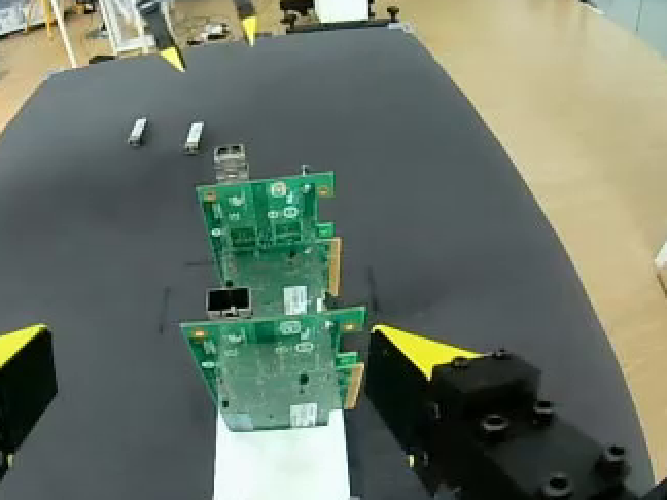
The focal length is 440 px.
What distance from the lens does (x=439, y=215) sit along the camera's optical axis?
39.2cm

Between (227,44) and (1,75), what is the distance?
10.217 ft

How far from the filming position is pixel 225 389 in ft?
0.612

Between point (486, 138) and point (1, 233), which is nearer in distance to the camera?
point (1, 233)

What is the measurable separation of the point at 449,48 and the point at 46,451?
259.0cm

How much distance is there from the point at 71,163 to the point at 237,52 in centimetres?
33.4

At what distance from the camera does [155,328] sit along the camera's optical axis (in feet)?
1.013

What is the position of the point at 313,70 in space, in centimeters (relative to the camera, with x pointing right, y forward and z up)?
(-2.1, 58.3, 25.3)

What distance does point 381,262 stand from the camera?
356mm

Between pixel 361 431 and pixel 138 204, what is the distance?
30.1 cm

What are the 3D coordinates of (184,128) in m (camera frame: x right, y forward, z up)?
(-0.180, 0.492, 0.148)

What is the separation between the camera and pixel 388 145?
464 mm

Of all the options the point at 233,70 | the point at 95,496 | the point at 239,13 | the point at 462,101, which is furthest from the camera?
the point at 233,70

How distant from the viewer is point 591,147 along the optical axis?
167.2cm

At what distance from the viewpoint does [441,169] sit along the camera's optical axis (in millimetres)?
435

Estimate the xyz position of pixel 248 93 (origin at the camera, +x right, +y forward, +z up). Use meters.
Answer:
(-0.110, 0.544, 0.208)

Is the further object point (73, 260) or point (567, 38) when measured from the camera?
point (567, 38)

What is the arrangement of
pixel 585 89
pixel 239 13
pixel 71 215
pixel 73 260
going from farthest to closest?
1. pixel 585 89
2. pixel 239 13
3. pixel 71 215
4. pixel 73 260

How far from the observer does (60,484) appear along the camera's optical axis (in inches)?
8.55

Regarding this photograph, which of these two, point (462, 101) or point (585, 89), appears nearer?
point (462, 101)

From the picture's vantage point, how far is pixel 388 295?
33.5 cm

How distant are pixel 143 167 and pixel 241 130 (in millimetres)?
123

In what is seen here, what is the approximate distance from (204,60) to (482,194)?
0.477 m
